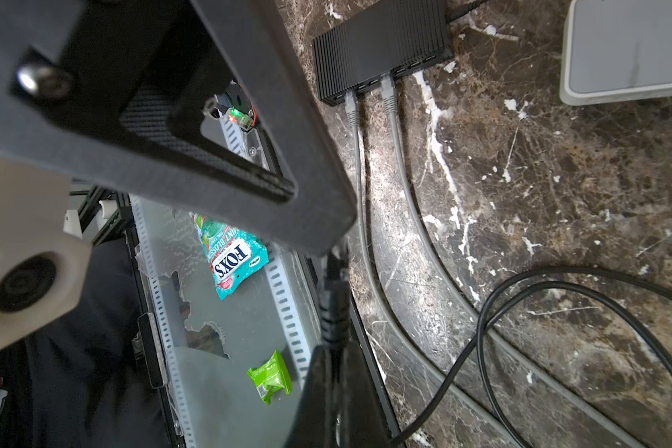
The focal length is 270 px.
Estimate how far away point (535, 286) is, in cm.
22.1
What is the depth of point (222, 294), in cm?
42.8
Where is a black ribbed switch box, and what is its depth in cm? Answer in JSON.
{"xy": [394, 38], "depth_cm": 25.3}
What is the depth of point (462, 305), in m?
0.250
